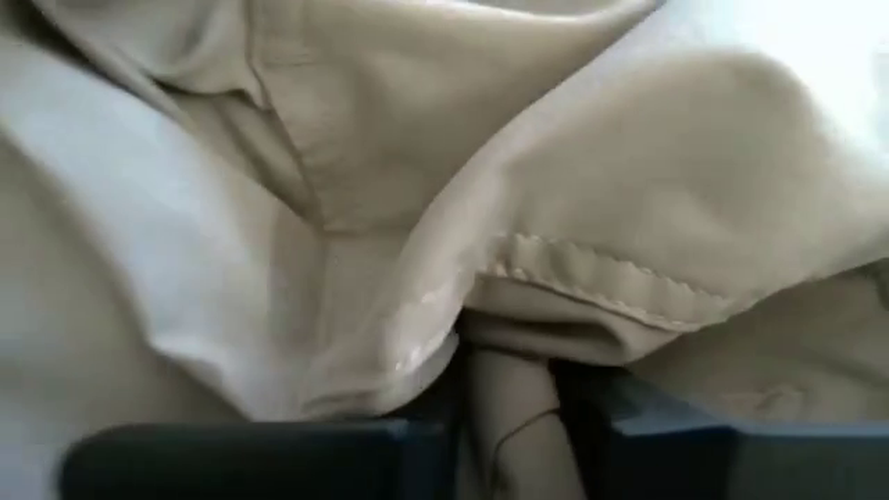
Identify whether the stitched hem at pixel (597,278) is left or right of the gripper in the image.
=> right
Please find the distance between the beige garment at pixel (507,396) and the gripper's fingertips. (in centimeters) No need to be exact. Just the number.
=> 3
